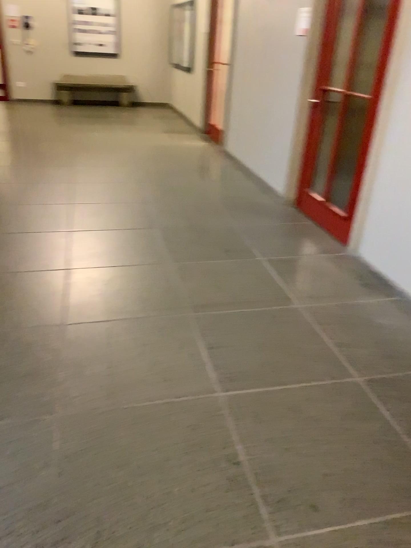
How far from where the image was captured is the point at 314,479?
166cm

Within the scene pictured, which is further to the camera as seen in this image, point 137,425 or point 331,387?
point 331,387

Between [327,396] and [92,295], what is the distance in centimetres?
147

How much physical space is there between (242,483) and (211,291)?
4.62 feet

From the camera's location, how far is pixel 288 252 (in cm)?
348

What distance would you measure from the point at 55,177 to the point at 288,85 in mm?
2595

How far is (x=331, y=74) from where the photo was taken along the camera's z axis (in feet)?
12.6

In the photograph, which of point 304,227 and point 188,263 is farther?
point 304,227

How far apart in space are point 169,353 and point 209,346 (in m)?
0.22

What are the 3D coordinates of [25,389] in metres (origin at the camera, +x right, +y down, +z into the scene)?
(-0.79, 0.53, 1.99)

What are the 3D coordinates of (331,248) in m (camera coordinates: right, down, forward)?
(1.02, -0.16, 3.63)

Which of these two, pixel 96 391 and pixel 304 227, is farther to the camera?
pixel 304 227

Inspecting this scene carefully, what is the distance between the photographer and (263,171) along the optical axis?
4.97 m

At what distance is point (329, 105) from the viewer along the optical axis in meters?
3.95

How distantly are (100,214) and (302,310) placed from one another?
6.88 feet

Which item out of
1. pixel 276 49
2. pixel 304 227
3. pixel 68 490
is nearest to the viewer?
pixel 68 490

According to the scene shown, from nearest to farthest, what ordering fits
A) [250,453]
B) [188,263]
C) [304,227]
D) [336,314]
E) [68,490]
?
1. [68,490]
2. [250,453]
3. [336,314]
4. [188,263]
5. [304,227]

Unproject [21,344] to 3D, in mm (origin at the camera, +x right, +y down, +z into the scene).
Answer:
(-918, 384, 2271)

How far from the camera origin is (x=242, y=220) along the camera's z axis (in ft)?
13.3

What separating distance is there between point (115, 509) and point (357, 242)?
2.51 m

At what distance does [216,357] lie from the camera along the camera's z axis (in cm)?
228

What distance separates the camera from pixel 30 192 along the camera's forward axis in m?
4.43

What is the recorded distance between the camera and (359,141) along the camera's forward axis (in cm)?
339
